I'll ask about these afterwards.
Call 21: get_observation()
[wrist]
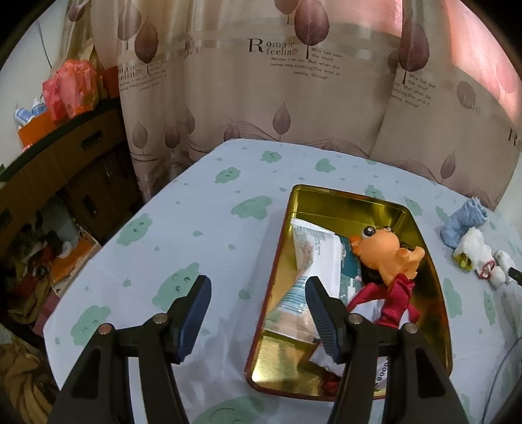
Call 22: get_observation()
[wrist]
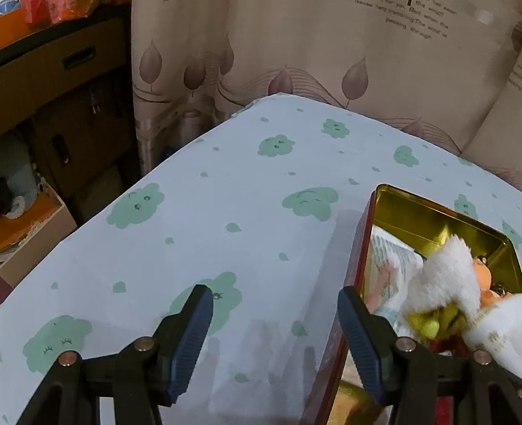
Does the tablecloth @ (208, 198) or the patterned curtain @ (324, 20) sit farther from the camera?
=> patterned curtain
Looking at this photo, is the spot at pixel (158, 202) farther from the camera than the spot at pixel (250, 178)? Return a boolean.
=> false
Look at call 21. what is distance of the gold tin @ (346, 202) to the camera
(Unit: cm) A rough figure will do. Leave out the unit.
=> 25
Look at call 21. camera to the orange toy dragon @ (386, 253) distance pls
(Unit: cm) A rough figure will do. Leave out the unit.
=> 16
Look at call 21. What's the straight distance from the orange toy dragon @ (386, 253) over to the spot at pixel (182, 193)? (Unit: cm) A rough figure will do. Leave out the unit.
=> 31
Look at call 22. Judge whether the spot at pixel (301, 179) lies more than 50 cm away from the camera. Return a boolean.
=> false
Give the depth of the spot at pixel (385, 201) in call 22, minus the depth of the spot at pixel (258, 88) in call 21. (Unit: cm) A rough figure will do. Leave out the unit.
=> -18
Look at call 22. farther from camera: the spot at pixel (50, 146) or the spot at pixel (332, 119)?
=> spot at pixel (50, 146)
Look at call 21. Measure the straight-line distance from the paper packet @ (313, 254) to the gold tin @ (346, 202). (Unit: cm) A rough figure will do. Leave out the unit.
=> 12
